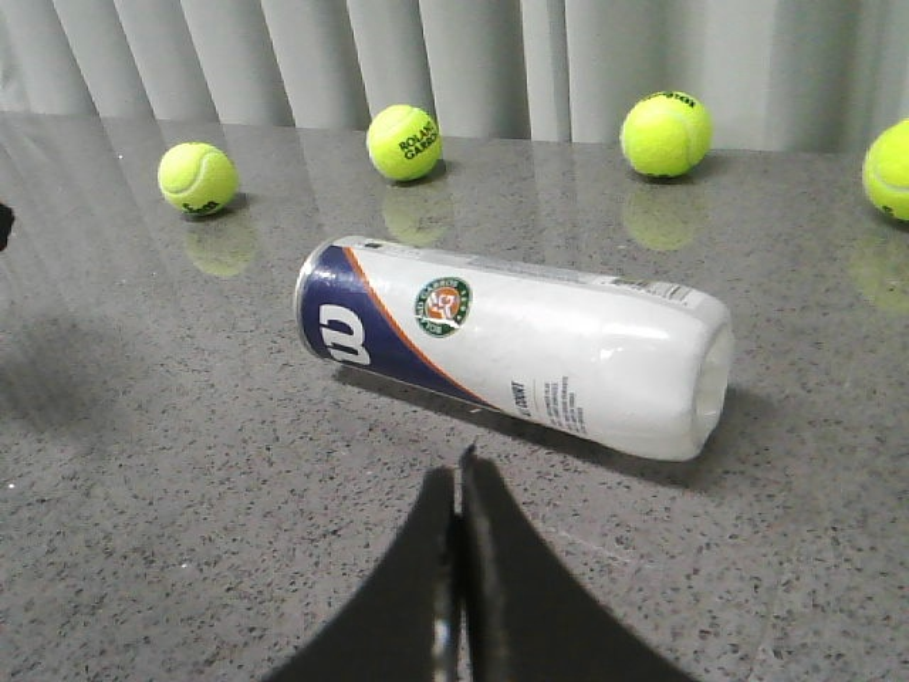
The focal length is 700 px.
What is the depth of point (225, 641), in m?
0.26
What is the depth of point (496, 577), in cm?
7.9
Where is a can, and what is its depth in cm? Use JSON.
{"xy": [614, 361], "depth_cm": 26.1}
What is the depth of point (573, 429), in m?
0.28
